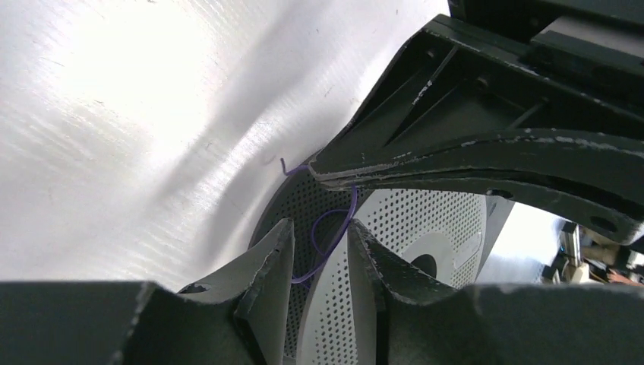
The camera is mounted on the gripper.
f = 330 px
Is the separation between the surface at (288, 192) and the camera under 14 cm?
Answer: no
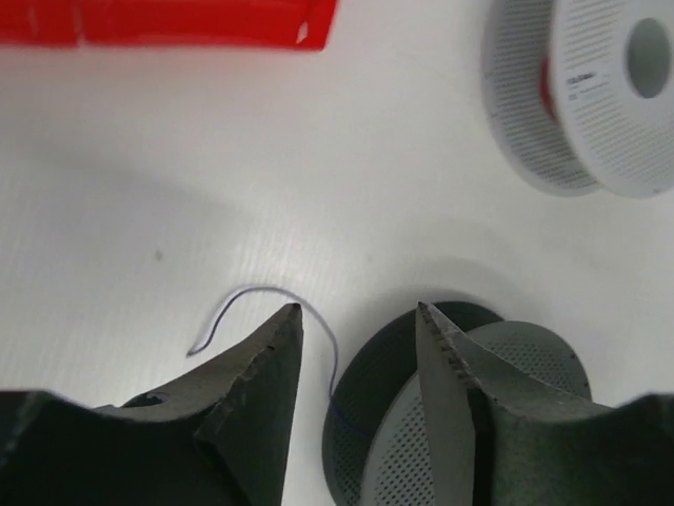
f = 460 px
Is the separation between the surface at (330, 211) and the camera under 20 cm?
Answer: no
